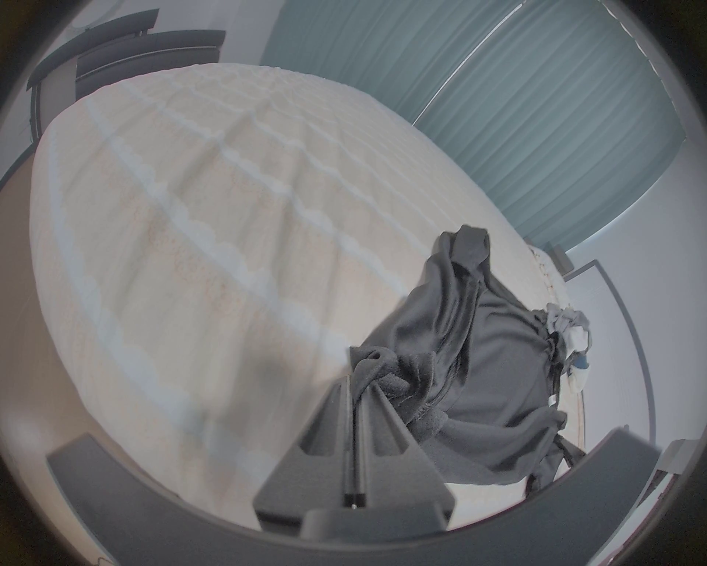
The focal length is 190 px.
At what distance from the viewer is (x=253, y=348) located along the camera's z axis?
3.48 inches

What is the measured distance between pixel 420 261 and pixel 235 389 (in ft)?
0.629

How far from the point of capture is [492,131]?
3.074 ft

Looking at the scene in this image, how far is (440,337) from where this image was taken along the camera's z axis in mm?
145

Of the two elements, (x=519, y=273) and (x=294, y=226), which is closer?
(x=294, y=226)

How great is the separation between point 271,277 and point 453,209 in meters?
0.389

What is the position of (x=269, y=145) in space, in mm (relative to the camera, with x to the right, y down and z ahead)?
(-89, -147, 167)

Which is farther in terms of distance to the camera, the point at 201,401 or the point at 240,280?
the point at 240,280

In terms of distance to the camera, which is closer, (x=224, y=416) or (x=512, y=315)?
(x=224, y=416)

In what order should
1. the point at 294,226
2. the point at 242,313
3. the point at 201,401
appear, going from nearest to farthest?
the point at 201,401 → the point at 242,313 → the point at 294,226

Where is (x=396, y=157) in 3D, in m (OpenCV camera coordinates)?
(0.087, -0.253, 0.340)

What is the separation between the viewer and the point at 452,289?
0.169m

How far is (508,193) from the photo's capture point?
3.807ft

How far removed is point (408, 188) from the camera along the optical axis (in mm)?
281

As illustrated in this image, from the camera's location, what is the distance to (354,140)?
27.6 cm

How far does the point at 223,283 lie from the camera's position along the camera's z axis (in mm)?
94

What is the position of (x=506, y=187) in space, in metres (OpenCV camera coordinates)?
(1.194, -0.740, 1.140)

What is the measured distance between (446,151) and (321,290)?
164.1cm

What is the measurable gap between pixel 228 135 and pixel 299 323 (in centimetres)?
20.2

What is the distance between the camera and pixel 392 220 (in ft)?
0.684

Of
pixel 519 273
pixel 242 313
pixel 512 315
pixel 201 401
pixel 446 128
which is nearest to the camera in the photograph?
pixel 201 401

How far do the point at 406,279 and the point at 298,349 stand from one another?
4.50 inches

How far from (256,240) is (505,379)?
11.17 inches
